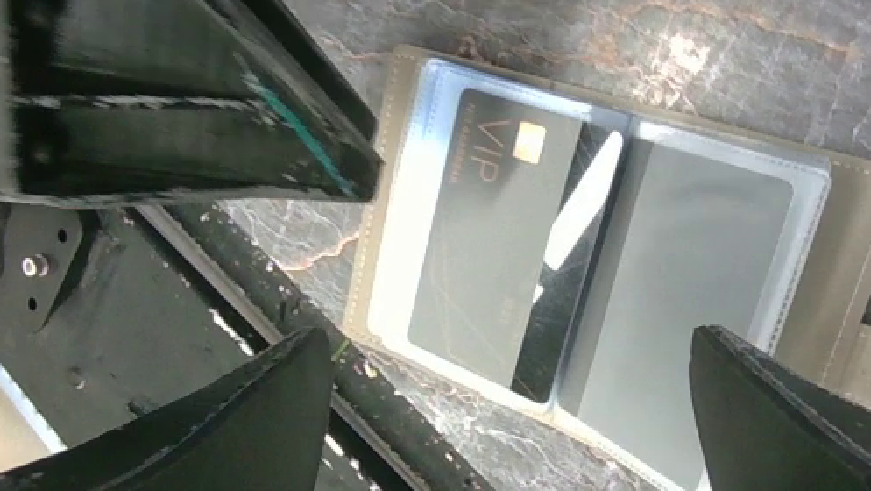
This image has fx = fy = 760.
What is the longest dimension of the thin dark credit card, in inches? 3.3 inches.
